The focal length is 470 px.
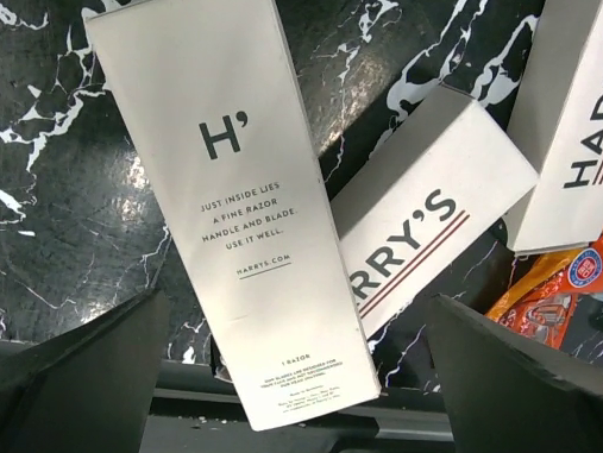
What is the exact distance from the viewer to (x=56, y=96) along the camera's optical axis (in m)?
0.18

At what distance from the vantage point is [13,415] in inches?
2.75

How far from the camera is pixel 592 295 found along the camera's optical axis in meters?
0.31

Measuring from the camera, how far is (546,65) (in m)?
0.21

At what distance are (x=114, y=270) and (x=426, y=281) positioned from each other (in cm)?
15.0

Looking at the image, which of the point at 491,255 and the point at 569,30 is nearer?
the point at 569,30

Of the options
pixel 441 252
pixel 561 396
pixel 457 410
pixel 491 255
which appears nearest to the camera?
pixel 561 396

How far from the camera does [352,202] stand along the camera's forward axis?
215mm

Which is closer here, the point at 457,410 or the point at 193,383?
the point at 457,410

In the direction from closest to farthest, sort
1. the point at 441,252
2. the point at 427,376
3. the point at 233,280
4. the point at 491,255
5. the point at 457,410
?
the point at 457,410 < the point at 233,280 < the point at 441,252 < the point at 491,255 < the point at 427,376

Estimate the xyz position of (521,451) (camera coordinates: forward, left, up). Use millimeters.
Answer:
(85, -41, -42)

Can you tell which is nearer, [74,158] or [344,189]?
[74,158]

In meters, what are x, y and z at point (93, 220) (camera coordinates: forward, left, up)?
(0.204, 0.092, 0.003)

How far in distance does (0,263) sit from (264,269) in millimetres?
124

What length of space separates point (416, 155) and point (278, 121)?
7.0cm

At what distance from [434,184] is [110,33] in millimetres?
136

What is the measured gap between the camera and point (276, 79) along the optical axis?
0.494ft

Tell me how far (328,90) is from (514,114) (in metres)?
0.10

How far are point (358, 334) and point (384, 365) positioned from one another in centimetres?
14.2

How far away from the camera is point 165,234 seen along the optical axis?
21.8 centimetres

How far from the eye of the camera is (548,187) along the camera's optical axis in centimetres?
22.3

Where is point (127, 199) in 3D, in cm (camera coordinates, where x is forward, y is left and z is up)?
(20.3, 7.6, 1.2)

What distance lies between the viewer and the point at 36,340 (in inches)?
8.94
